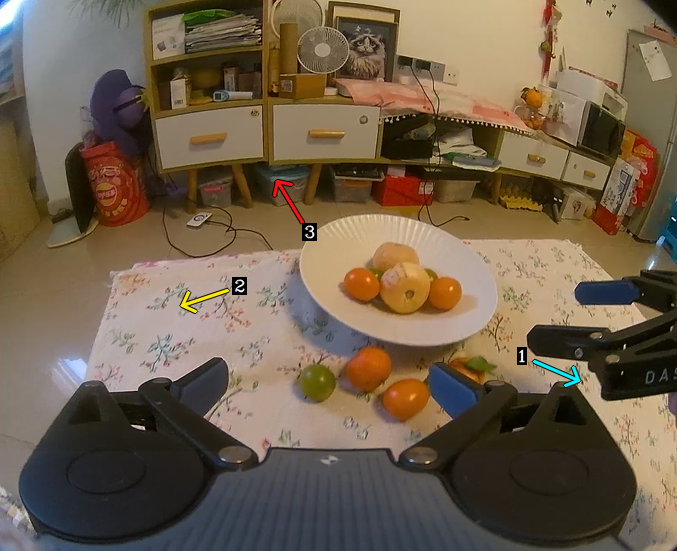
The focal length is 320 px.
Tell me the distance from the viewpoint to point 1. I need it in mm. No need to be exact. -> 253
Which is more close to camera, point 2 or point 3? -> point 2
